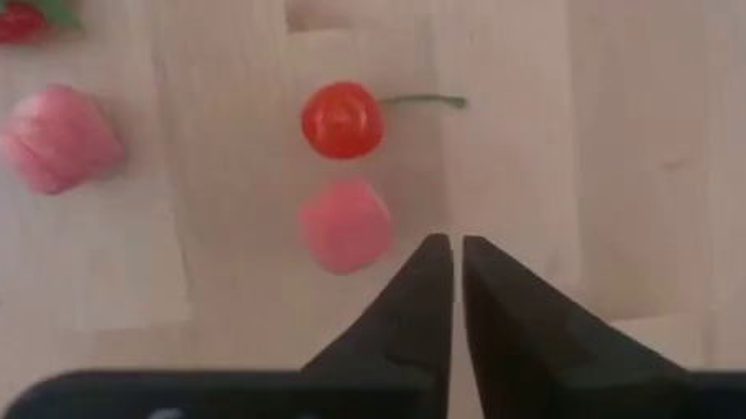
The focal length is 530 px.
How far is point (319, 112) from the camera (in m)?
0.164
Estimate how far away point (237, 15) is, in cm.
17.8
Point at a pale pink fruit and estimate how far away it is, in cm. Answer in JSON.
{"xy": [342, 217], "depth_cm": 16.8}
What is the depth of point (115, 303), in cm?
18.6
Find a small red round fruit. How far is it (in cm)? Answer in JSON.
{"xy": [342, 125], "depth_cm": 16.3}
